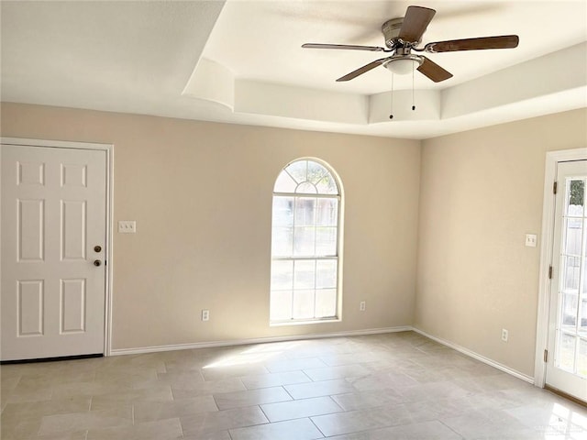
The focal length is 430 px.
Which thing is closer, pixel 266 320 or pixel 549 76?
pixel 549 76

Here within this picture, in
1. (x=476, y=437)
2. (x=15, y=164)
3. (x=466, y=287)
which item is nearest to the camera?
(x=476, y=437)

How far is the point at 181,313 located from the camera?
4.38 m

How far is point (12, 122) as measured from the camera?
3.80 metres

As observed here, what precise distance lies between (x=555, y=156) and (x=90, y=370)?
4413 millimetres

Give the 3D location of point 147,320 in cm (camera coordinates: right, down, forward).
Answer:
(-146, 100, 427)

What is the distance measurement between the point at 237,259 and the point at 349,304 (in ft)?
4.85

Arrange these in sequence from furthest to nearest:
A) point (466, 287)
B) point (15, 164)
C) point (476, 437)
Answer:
1. point (466, 287)
2. point (15, 164)
3. point (476, 437)

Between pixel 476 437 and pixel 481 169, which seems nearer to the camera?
pixel 476 437

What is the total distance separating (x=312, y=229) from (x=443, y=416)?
8.05 ft

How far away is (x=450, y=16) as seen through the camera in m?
2.55

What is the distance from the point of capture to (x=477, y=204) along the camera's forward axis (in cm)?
444

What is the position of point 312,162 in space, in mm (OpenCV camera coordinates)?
(217, -663, 4949)

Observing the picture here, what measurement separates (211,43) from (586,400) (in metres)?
3.92

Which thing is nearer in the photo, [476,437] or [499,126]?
[476,437]

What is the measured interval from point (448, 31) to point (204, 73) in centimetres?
181

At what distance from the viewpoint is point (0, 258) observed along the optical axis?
3824 mm

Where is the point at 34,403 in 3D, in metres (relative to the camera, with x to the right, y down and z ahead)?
(-1.89, 1.34, 3.12)

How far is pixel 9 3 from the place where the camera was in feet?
6.40

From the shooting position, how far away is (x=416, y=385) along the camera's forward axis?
3643 millimetres

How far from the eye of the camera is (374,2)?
2.43 m

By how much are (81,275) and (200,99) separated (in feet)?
6.68

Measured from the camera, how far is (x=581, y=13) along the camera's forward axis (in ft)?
8.19
